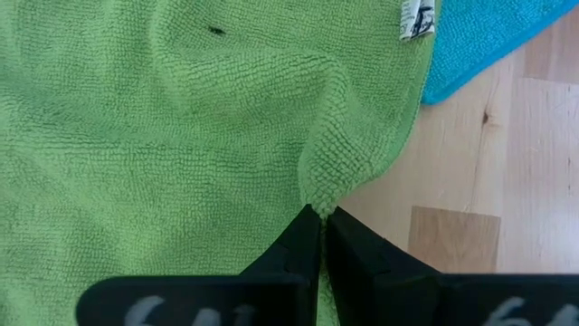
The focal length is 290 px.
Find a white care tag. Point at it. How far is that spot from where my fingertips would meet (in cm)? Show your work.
Where the fingertips would meet: pixel (319, 217), depth ≈ 11.0 cm
White care tag: pixel (417, 21), depth ≈ 13.6 cm
Forward = object depth - fingertip depth = 13.6 - 11.0 = 2.6 cm
Right of the fingertips ≈ 4.9 cm
Down from the fingertips ≈ -8.7 cm
Distance = sqrt(forward^2 + right^2 + down^2) = sqrt(2.6^2 + 4.9^2 + (-8.7)^2) = 10.3 cm
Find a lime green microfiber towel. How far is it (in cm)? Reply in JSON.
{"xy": [204, 113], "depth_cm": 13.1}
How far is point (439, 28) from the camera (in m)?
0.148
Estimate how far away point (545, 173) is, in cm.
15.1
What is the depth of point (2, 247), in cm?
12.7
